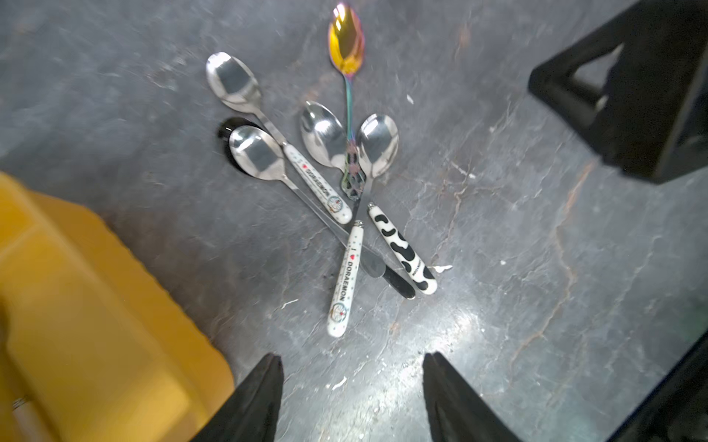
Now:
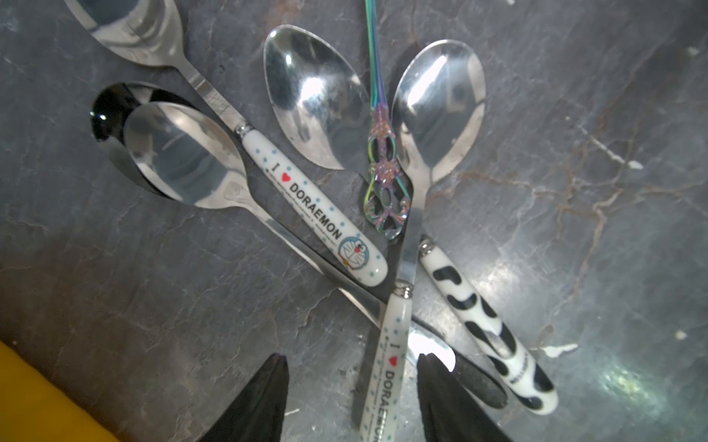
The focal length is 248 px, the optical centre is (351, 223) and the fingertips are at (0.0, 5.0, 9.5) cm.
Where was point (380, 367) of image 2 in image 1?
[345, 260]
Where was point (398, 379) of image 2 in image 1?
[354, 267]
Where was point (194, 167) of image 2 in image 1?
[261, 157]
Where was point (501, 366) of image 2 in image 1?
[407, 266]
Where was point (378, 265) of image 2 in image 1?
[347, 211]
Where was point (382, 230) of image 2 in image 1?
[350, 196]
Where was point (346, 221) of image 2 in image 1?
[332, 189]
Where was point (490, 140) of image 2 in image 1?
[404, 160]
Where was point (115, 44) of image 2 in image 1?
[232, 102]
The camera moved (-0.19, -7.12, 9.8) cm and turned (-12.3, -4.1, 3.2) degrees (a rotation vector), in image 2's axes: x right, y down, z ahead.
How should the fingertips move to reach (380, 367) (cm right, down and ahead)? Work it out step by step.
Match in image 1: (345, 260)
Lens distortion: small
Corrected for the turn = (345, 260) rotated by (12.3, 4.1, -3.2) degrees = (363, 206)
Shift in y = 206 - 367 = -161 px
Pixels from centre = 206 - 223 = -17 px
Depth = (focal length * move down - pixels from centre * move ahead) / shift = (248 * (-7.12) - (-17) * 9.8) / (-161) = (-1765.76 - (-166.6)) / (-161) = -1599.16 / (-161) = 9.9 cm
Right of the camera ~ 1.2 cm
Down from the camera ~ 5.4 cm
From the fingertips = (right, down, depth) - fingertips = (1.2, 5.4, 9.9) - (0.0, 5.0, 9.5) = (1.2, 0.4, 0.4) cm
Between the fingers? yes
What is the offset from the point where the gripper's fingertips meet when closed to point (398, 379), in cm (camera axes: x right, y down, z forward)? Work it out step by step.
Match in image 1: (354, 267)
Lens distortion: small
Corrected for the turn = (354, 267) rotated by (12.3, 4.1, -3.2) degrees = (373, 213)
Shift in y = 213 - 379 = -166 px
Pixels from centre = 213 - 223 = -10 px
Depth = (focal length * move down - pixels from centre * move ahead) / shift = (248 * (-7.12) - (-10) * 9.8) / (-166) = (-1765.76 - (-98)) / (-166) = -1667.76 / (-166) = 10.0 cm
Right of the camera ~ 1.9 cm
Down from the camera ~ 5.9 cm
From the fingertips = (right, down, depth) - fingertips = (1.9, 5.9, 10.0) - (0.0, 5.0, 9.5) = (1.9, 0.9, 0.5) cm
Between the fingers? maybe
